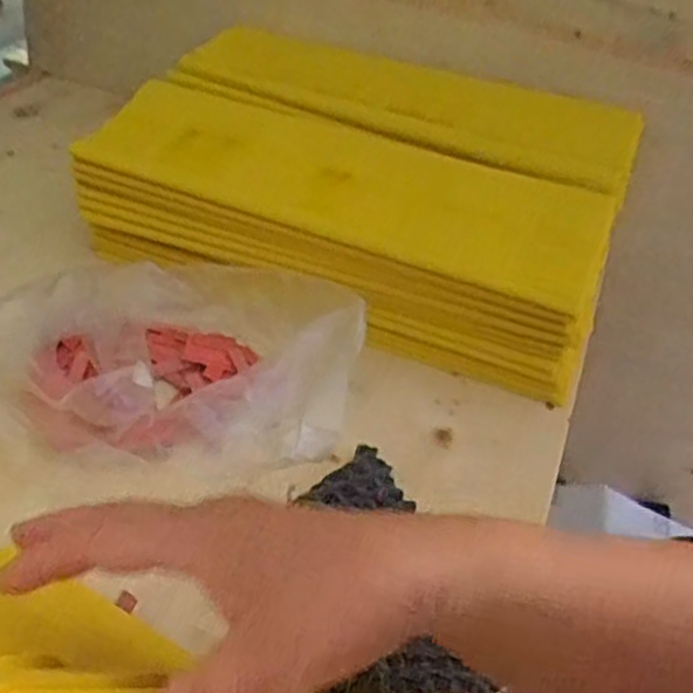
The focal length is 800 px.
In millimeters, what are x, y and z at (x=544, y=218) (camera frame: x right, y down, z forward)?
(136, -88, 581)

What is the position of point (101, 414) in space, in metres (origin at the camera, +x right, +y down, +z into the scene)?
(-0.130, 0.036, 0.414)

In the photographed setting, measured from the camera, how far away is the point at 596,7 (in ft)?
2.32

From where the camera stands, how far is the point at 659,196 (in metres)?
0.75

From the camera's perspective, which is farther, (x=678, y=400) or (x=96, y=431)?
(x=678, y=400)

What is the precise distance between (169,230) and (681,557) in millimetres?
399

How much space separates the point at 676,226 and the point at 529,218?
24.4cm

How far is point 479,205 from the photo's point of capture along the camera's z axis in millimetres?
582

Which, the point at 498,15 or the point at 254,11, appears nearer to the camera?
the point at 498,15

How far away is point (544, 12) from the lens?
0.70 meters

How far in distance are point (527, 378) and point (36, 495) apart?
0.33 m

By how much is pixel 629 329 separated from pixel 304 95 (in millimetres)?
392

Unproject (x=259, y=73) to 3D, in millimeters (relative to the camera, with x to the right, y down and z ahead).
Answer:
(-73, -223, 673)

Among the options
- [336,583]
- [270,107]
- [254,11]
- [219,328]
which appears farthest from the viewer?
[254,11]

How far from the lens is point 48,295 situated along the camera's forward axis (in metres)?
0.45

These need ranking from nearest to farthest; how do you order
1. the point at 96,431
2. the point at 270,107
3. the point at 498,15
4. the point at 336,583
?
the point at 336,583 < the point at 96,431 < the point at 270,107 < the point at 498,15

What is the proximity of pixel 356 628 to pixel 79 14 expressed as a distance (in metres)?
0.82

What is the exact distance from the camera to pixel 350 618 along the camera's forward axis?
24.5 cm

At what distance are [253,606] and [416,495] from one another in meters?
0.24

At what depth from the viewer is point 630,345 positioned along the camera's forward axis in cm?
82.2

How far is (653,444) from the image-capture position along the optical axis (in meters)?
0.88

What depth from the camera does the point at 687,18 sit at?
715mm
